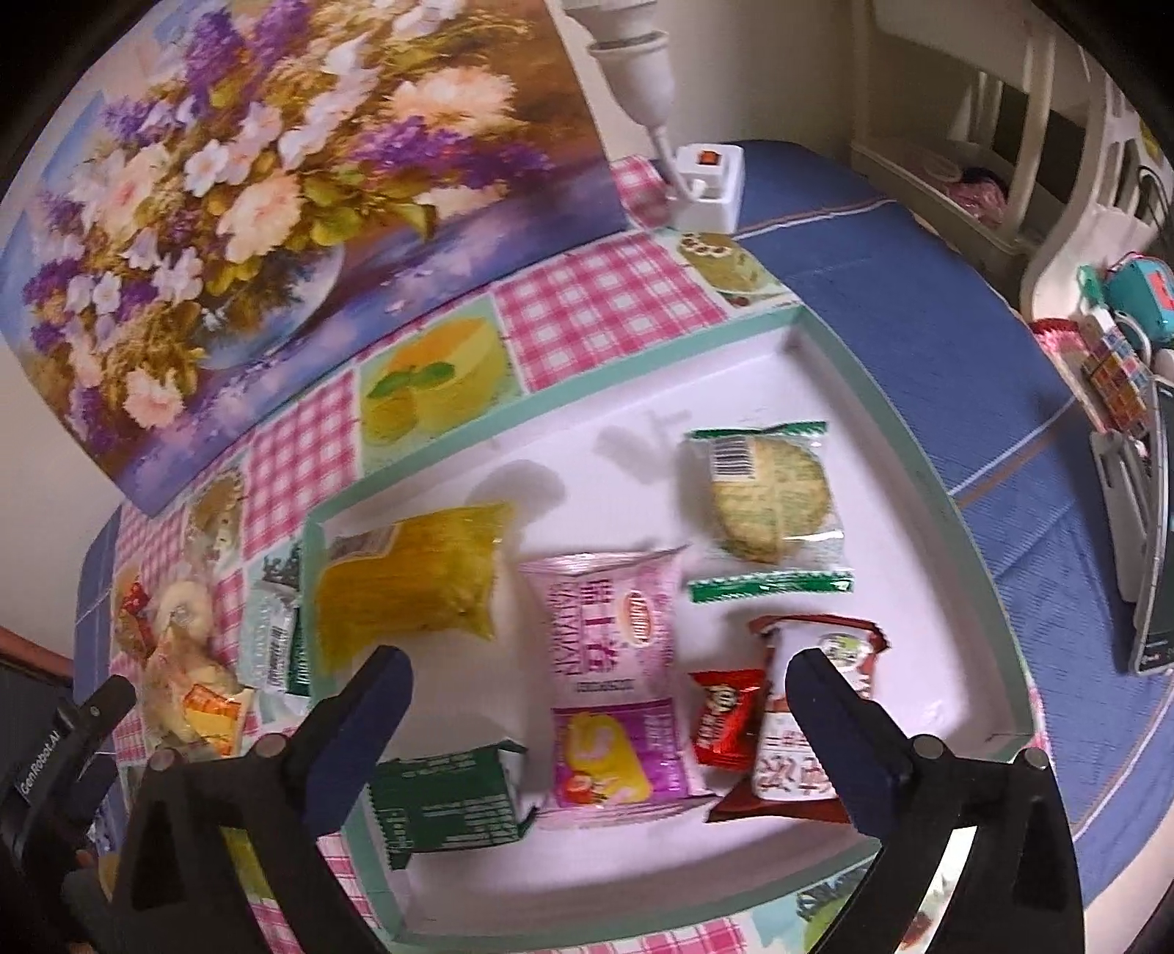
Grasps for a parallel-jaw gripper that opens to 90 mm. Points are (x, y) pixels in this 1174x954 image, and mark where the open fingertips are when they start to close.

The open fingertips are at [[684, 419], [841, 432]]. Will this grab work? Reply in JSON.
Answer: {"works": false, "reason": "slips"}

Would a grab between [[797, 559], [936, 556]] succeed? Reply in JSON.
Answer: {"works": false, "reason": "finger_hits_object"}

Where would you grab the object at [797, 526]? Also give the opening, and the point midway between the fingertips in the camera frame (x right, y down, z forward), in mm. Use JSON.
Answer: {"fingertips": [[685, 514], [848, 506]], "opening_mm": 75, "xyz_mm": [75, -3, 184]}

